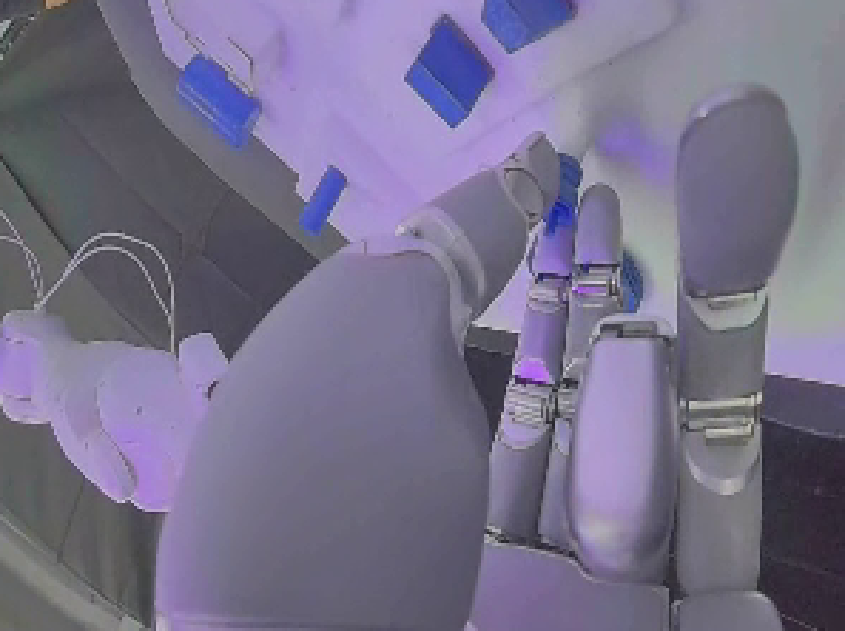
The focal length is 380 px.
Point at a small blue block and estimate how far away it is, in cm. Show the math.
Location: (450, 72)
Endpoints: (424, 47), (477, 100)
Apparent span = √((477 - 424)² + (100 - 47)²) = 75 px
Actual span ≈ 2.0 cm
Depth = focal length · actual span / apparent span = 380 · 2.0 / 75 = 10.1 cm
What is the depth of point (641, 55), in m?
0.089
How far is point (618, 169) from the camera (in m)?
0.128
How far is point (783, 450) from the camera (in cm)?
53.0
